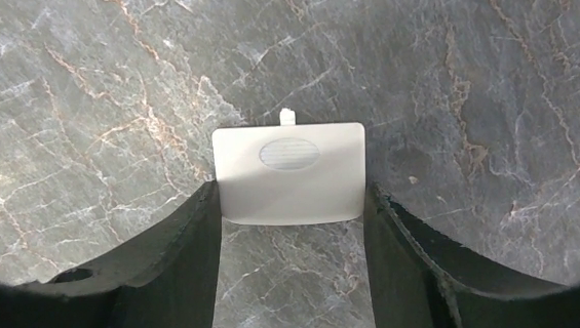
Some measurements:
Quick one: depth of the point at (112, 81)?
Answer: The z-distance from the camera to the point at (112, 81) is 14.0 centimetres.
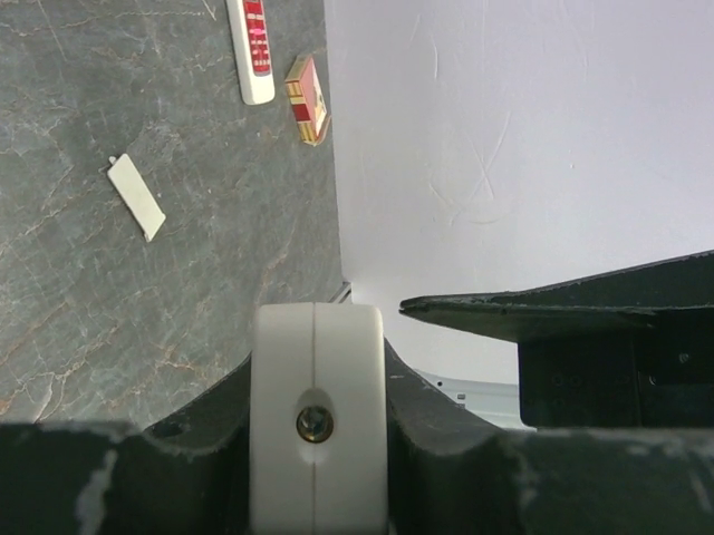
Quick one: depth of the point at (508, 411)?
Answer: The z-distance from the camera to the point at (508, 411) is 71.5 centimetres.
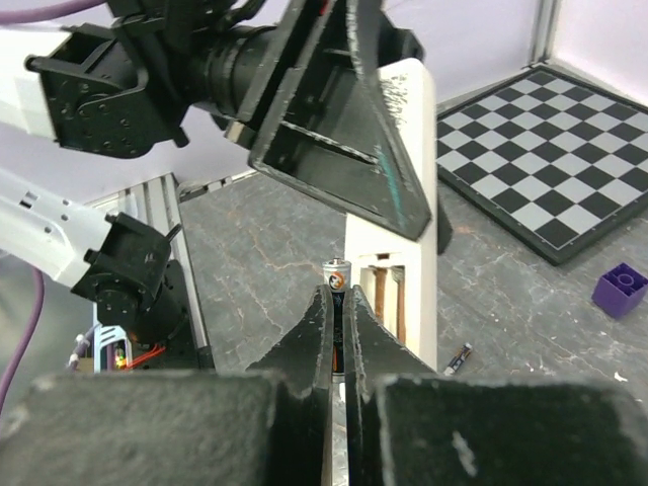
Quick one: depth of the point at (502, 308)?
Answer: The z-distance from the camera to the point at (502, 308) is 45.6 centimetres.
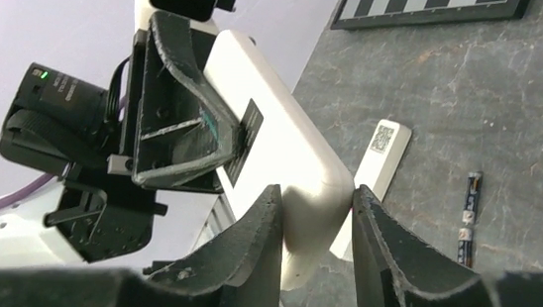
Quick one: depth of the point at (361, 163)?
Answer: The z-distance from the camera to the point at (361, 163) is 44.5 centimetres.
